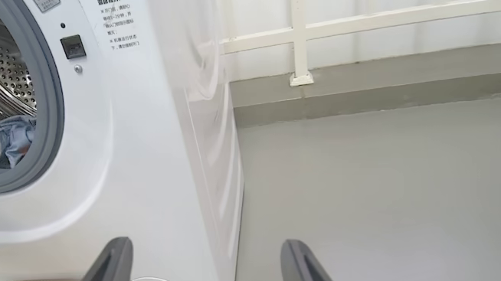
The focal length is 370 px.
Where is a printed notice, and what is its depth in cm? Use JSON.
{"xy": [119, 28], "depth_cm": 34.9}
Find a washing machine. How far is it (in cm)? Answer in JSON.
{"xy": [33, 14], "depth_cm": 37.0}
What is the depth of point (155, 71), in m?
0.364
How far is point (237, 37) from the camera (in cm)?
112.0
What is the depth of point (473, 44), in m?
1.131
